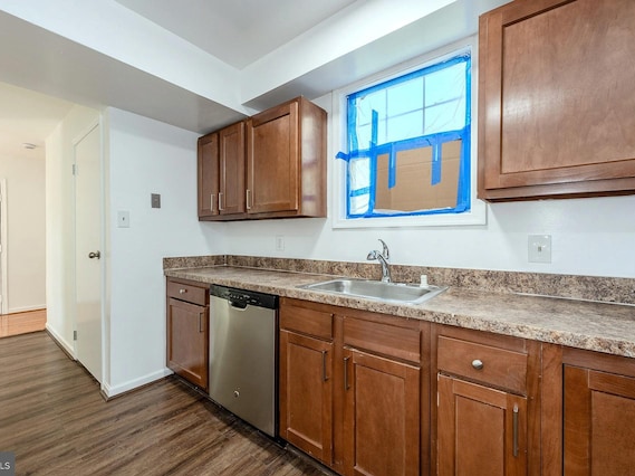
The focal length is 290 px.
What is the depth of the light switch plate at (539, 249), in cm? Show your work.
Endpoints: (540, 234), (540, 263)
Real span ≈ 13.9 cm
Span in pixels = 263 - 234 = 29 px
Distance from the camera = focal length * real span / span in pixels = 290 * 13.9 / 29 = 139.0 cm
